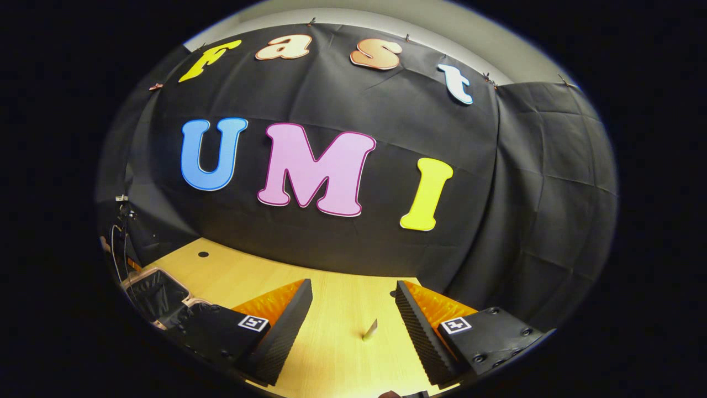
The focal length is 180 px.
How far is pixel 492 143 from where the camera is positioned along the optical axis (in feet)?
2.03

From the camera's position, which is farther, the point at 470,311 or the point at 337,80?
the point at 337,80

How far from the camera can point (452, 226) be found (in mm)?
683

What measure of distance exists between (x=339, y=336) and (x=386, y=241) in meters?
0.43

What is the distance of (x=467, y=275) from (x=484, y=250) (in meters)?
0.18

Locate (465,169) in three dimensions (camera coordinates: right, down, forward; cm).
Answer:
(46.8, -16.2, 62.6)

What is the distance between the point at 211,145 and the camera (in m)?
0.46

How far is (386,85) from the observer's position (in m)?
0.50

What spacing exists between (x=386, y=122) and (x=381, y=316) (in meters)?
0.74

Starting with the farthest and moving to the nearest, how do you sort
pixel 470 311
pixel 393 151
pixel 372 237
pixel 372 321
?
pixel 372 237, pixel 393 151, pixel 372 321, pixel 470 311

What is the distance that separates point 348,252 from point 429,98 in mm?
765

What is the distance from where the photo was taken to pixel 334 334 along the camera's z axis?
36.8 centimetres

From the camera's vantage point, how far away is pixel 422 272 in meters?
0.73

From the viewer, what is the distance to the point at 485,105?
0.56 metres

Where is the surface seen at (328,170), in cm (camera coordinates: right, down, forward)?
(-8.0, -12.1, 55.1)

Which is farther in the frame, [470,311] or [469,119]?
[469,119]

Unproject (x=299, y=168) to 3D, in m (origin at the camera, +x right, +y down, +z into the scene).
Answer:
(-0.176, -0.130, 0.538)

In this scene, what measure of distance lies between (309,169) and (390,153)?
27.6 centimetres

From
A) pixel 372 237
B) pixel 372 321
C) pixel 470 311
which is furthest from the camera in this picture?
pixel 372 237

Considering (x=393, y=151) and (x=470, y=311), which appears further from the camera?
(x=393, y=151)

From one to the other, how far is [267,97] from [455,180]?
800 mm

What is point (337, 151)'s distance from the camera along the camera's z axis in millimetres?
538

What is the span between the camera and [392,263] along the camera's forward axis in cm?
69.4
